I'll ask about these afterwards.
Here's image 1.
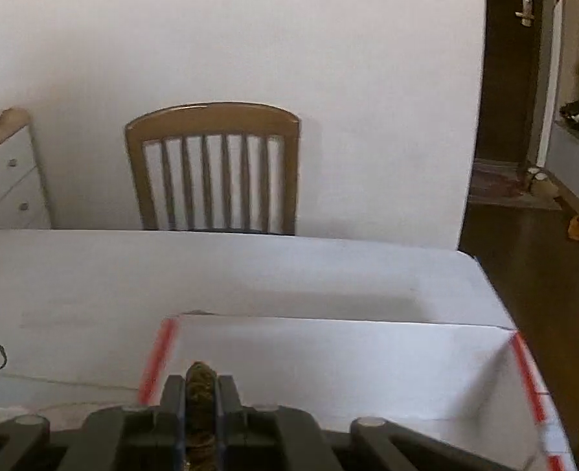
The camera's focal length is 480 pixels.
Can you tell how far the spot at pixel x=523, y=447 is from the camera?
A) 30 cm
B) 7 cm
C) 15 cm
A)
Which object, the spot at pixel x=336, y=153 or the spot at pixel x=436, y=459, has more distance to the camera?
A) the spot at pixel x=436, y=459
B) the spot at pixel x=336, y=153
B)
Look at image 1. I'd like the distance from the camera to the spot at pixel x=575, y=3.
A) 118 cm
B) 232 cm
B)
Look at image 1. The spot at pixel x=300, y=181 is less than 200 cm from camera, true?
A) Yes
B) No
A)
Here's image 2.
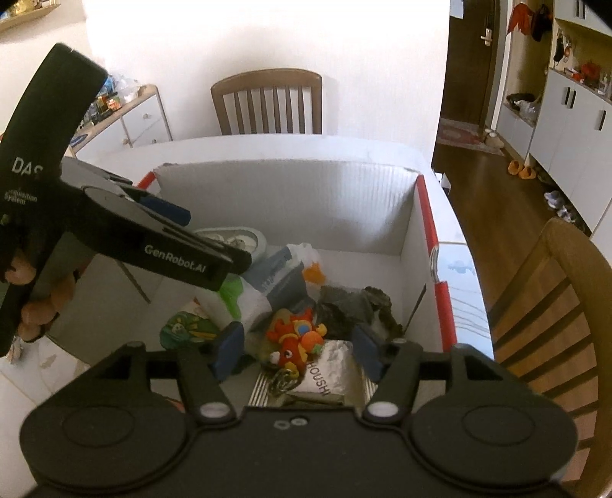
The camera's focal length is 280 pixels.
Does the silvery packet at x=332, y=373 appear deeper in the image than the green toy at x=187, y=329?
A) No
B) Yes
A)
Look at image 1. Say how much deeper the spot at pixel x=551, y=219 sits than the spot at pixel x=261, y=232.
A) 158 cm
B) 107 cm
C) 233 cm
B)
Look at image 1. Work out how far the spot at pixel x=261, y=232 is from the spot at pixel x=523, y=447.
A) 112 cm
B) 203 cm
A)
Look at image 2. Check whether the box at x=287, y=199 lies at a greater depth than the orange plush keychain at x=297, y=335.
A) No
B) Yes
B)
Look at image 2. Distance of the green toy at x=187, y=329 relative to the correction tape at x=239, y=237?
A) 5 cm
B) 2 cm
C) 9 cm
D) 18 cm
C)
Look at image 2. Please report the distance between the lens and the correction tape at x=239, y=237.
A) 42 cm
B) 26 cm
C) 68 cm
B)
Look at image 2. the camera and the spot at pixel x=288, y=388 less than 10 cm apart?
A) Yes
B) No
B)
